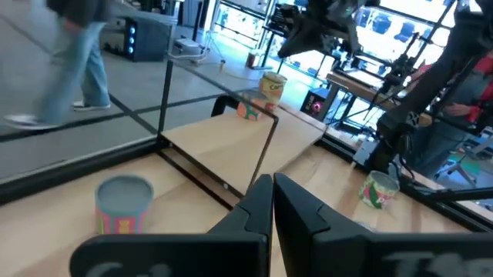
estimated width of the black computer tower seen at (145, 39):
58.1cm
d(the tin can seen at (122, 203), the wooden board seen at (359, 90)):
185.8cm
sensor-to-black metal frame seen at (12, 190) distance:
30.5cm
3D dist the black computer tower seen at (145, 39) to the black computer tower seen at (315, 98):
230.0cm
